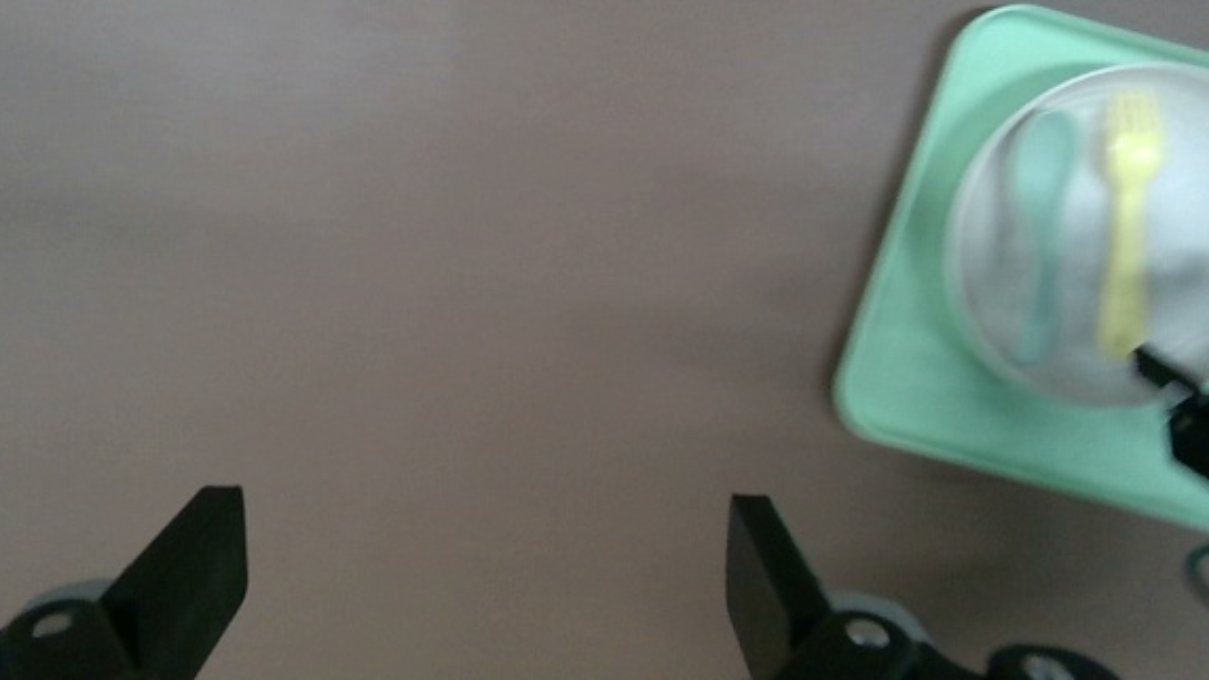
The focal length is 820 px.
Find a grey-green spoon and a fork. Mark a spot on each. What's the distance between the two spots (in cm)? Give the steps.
Grey-green spoon: at (1047, 146), depth ≈ 47.4 cm
Fork: at (1136, 142), depth ≈ 46.7 cm
Offset in the image plane ≈ 4.8 cm
Depth offset = 47.4 − 46.7 = 0.7 cm
Total distance = √(offset in the image plane² + depth offset²) = √(4.8² + 0.7²) = 4.9 cm
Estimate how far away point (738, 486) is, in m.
0.514
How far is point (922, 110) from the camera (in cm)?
47.9
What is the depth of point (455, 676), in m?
0.537
